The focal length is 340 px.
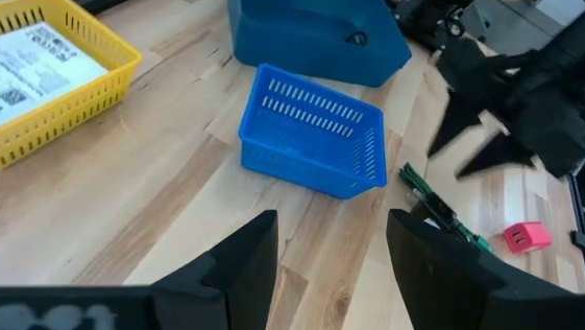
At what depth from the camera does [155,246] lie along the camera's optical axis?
280mm

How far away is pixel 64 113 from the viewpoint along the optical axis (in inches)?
11.04

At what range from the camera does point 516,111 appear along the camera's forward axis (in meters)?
0.313

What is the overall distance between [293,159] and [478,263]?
25.3 centimetres

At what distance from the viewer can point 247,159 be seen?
13.26 inches

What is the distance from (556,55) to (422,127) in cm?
22.5

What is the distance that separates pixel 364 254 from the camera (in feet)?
1.140

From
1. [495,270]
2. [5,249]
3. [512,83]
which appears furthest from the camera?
[512,83]

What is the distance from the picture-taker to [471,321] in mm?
62

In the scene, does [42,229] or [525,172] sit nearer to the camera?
[42,229]

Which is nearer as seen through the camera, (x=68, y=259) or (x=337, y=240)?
(x=68, y=259)

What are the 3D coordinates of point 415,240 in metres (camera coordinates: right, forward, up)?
(0.031, 0.084, -0.019)

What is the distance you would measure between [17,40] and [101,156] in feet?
0.396

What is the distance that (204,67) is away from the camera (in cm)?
41.7

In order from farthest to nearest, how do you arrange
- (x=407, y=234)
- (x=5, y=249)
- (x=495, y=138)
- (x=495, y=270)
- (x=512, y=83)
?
(x=495, y=138) → (x=512, y=83) → (x=5, y=249) → (x=407, y=234) → (x=495, y=270)

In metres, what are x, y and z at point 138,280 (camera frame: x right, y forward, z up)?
(-0.118, 0.262, -0.088)

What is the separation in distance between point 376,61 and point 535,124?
0.233 metres

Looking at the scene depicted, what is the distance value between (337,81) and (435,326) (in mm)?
454

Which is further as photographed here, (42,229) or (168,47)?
(168,47)

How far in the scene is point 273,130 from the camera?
0.396 m

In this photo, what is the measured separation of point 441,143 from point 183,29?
0.350m

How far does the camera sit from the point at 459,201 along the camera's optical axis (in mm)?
448

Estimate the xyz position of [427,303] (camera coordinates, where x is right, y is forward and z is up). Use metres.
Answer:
(0.032, 0.080, -0.033)
